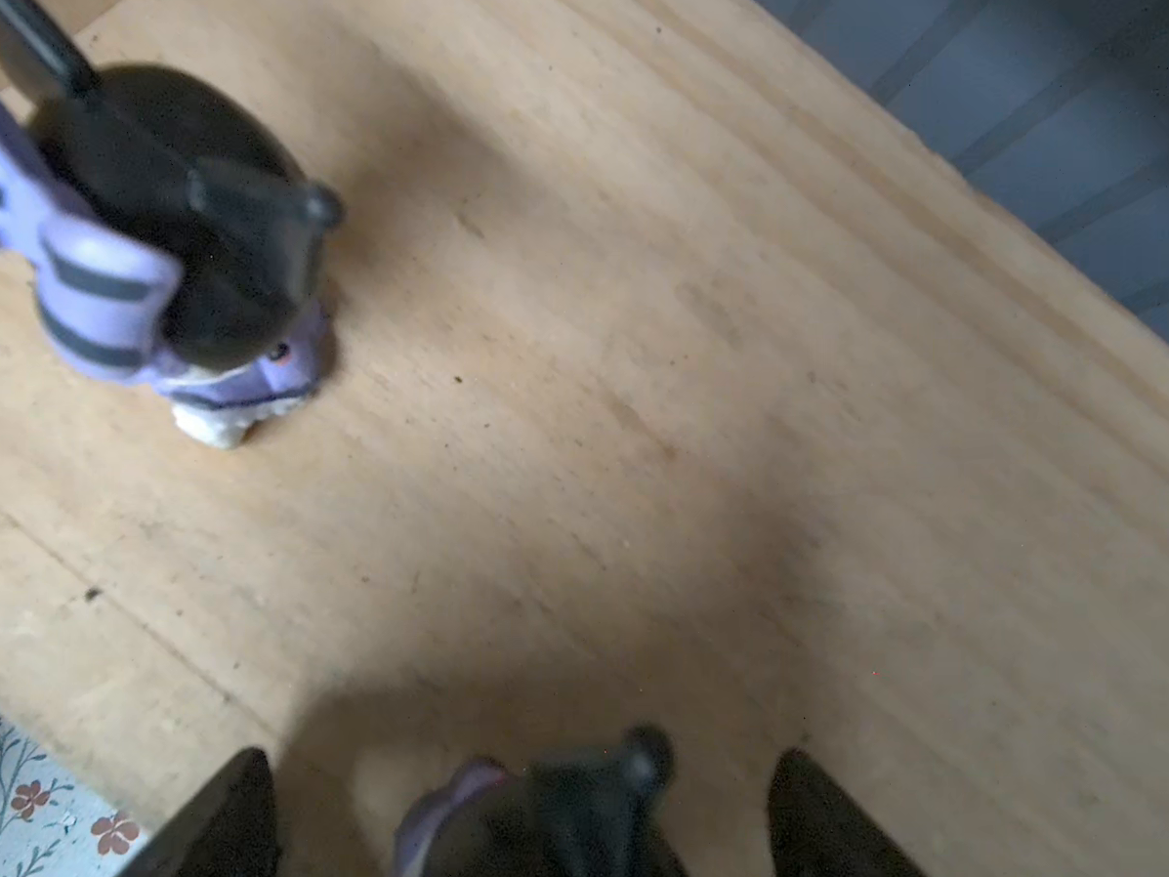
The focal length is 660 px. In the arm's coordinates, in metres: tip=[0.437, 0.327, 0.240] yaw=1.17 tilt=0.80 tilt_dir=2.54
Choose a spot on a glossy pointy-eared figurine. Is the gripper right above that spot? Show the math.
Glossy pointy-eared figurine: at (163, 215)
Spot straight below the gripper: (502, 769)
Error right in the image: about -0.046 m
Error up in the image: about 0.060 m
Image right, in the arm's axes = (cos(yaw), sin(yaw)) = (cos(1.17), sin(1.17)) = (0.390, 0.921)
Image up, in the arm's axes = (-sin(yaw), cos(yaw)) = (-0.921, 0.390)
Move = error right * image right + error up * image up = -0.046 * (0.390, 0.921) + 0.060 * (-0.921, 0.390) = (-0.073, -0.019) m
Goal = tip + move = (0.437, 0.327) + (-0.073, -0.019) = (0.364, 0.308) m
Length of the move = sqrt((-0.073)^2 + (-0.019)^2) = 0.075 m
Lined up (within 0.02 m)? 0.075 >= 0.02, so no
